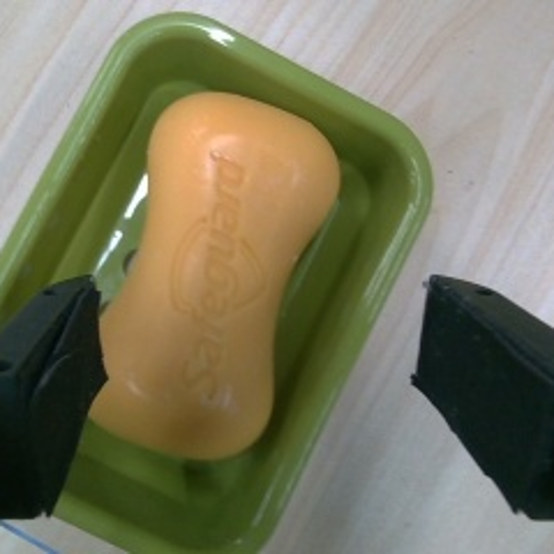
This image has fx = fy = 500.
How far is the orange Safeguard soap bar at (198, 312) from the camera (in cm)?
12.4
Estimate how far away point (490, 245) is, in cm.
16.6
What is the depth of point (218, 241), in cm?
12.0
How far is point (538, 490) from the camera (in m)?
0.07
